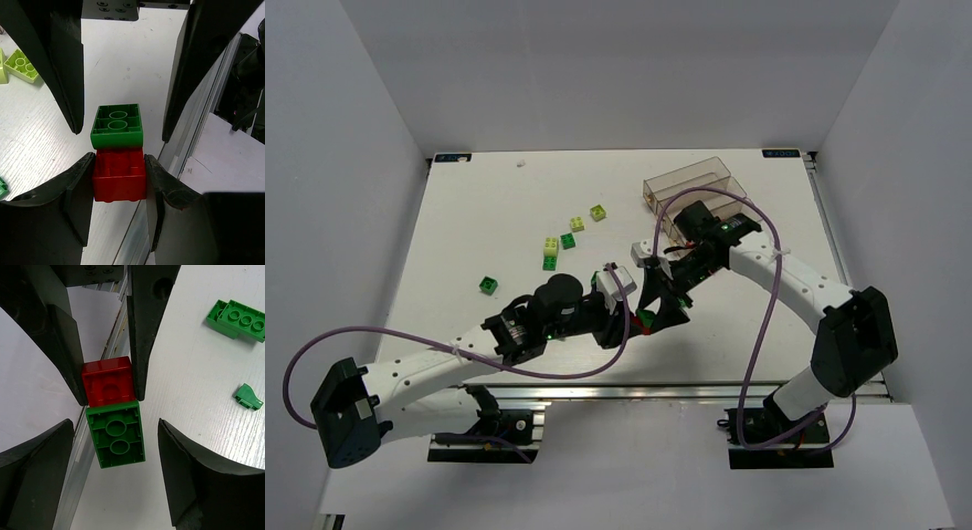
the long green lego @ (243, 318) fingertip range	23.9 cm
